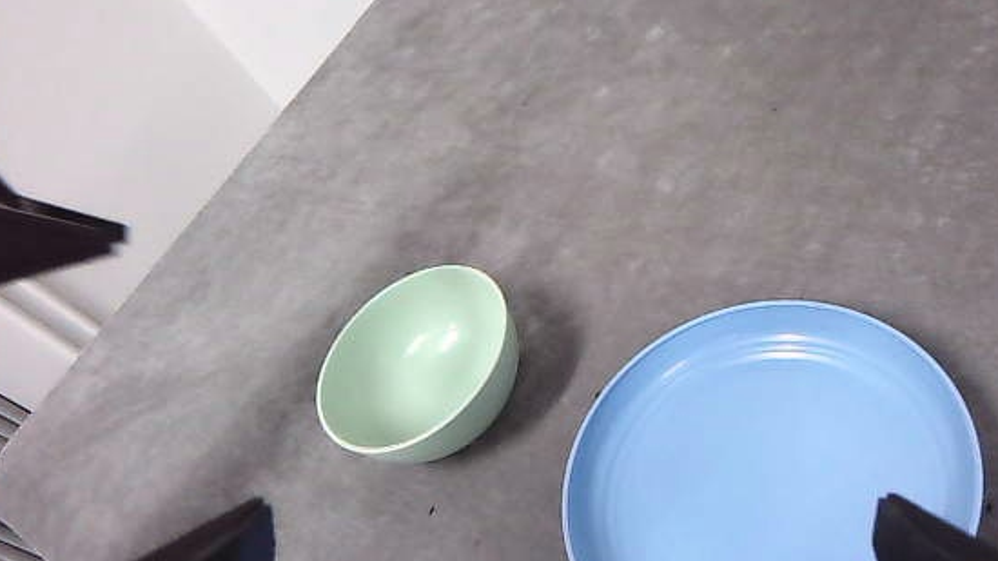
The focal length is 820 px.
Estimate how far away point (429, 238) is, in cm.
64.5
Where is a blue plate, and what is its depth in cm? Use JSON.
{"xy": [733, 460], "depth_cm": 42.1}
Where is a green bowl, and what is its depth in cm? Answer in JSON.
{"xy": [416, 378], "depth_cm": 55.8}
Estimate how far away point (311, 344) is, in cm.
63.2
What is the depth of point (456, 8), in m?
0.846
